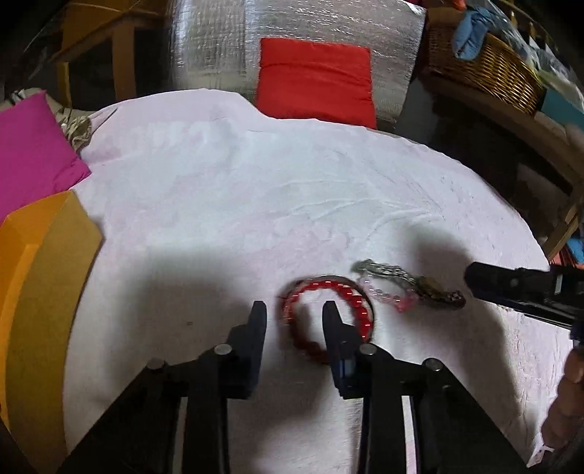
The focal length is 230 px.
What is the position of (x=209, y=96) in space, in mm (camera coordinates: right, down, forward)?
(-194, -365, 414)

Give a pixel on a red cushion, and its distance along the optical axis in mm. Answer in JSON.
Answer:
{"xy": [316, 84], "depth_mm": 562}

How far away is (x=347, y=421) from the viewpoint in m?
0.100

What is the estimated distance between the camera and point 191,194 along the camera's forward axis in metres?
0.227

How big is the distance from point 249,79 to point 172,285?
0.876m

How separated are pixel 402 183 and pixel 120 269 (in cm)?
35.7

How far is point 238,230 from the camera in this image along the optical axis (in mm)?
193

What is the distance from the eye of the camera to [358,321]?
0.143 m

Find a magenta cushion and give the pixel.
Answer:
[29, 153]

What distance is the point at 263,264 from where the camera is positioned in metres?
0.172

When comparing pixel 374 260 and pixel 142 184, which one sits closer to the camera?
pixel 374 260

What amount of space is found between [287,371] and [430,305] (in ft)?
0.414

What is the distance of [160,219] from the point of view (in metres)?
0.197

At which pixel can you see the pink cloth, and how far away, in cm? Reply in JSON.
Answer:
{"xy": [256, 190], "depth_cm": 23.7}

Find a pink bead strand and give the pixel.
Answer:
[387,297]

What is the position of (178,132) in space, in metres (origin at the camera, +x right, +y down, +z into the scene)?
(-0.222, -0.231, 0.356)

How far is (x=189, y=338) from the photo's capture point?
12.9cm

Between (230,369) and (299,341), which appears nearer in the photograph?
(230,369)

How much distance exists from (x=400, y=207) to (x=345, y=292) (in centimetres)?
14.8

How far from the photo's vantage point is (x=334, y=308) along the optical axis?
115mm

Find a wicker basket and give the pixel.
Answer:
(485,69)

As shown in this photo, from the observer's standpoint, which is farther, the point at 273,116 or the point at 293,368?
the point at 273,116

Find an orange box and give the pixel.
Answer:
(40, 277)
